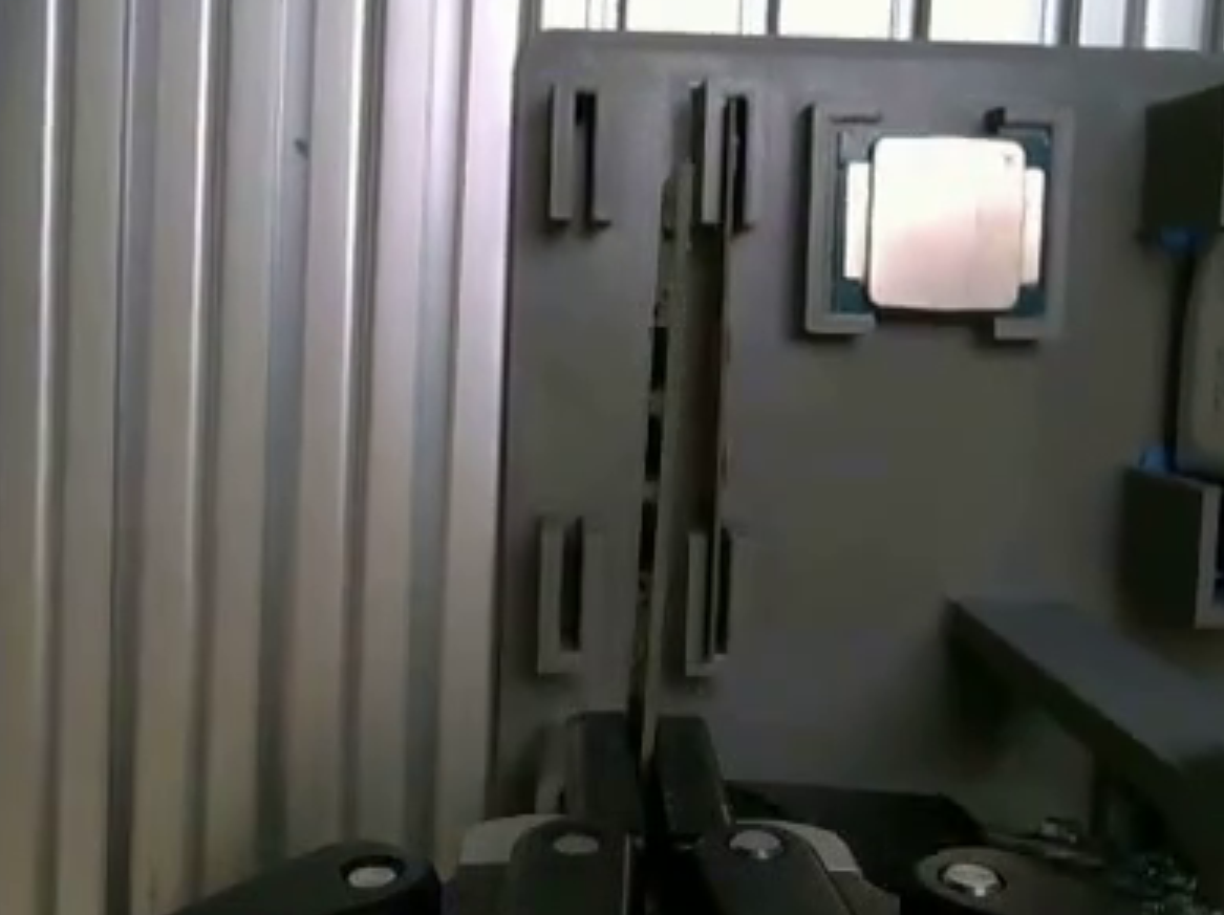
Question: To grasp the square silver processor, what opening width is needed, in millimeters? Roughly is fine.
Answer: 47 millimeters.

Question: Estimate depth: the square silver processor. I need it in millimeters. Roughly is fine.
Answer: 304 millimeters.

